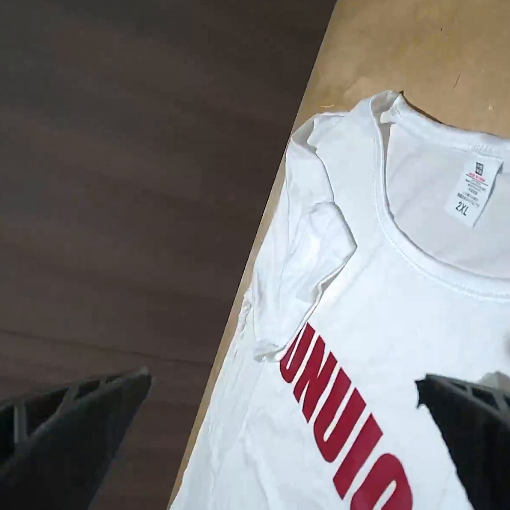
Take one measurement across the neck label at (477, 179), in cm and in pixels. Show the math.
True span ≈ 3.4 cm
Endpoints: (456, 218), (490, 157)
Span in pixels = √((490 - 456)² + (218 - 157)²) = 70 px
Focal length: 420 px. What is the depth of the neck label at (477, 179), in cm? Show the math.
Distance from the camera = focal length × true span / span in pixels = 420 × 3.4 / 70 = 20.4 cm
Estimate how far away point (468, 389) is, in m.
0.09
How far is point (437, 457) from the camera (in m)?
0.19
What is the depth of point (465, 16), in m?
0.23
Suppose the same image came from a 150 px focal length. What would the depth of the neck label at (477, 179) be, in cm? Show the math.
Distance from the camera = focal length × true span / span in pixels = 150 × 3.4 / 70 = 7.3 cm
